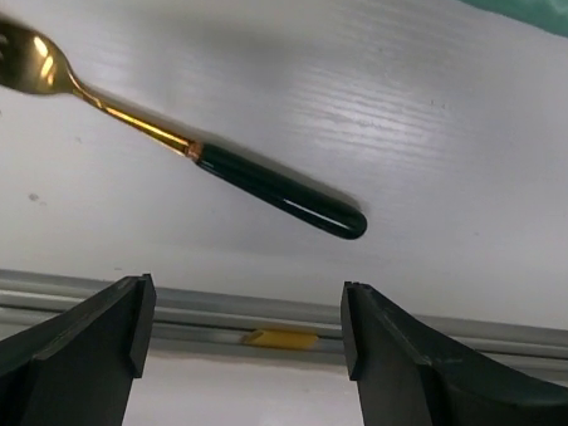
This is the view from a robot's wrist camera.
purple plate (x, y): no purple plate in this image
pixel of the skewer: skewer not visible
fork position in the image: (277, 192)
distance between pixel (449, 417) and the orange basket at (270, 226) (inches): orange basket not found
